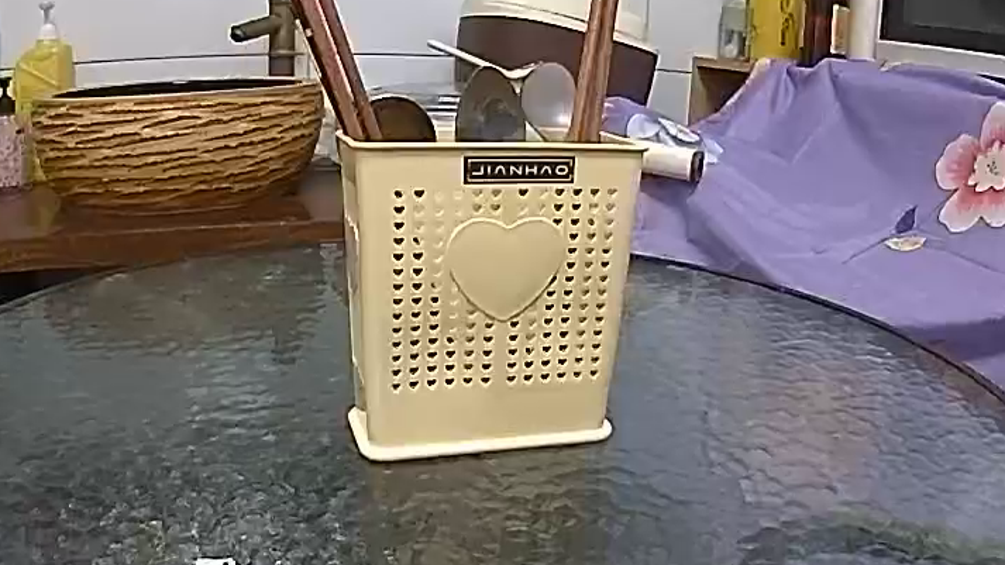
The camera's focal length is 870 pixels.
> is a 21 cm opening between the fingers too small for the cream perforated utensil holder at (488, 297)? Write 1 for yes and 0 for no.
0
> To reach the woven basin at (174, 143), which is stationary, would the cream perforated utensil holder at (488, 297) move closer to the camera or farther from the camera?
farther
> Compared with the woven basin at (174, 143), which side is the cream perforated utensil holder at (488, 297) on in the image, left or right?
right
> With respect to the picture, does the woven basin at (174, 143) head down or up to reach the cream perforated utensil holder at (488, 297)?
down
